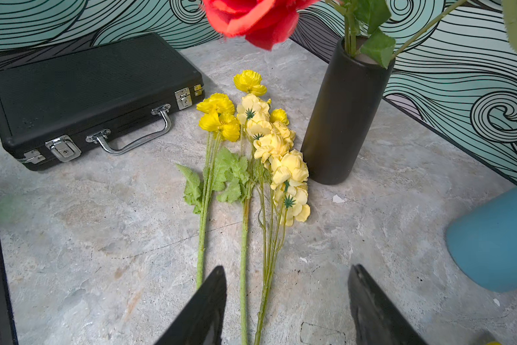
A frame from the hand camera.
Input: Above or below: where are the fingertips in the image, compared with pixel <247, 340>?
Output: Above.
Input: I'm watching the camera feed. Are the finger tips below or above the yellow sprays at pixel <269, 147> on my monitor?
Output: Below.
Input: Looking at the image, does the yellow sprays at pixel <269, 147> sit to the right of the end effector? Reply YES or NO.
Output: NO.
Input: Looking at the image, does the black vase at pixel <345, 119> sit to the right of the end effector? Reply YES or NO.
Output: YES.
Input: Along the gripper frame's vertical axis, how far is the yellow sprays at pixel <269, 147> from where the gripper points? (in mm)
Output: Down: 74 mm.
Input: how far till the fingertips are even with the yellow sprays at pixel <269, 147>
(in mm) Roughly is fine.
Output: 274 mm.
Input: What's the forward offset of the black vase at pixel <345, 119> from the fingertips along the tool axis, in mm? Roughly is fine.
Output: 225 mm.
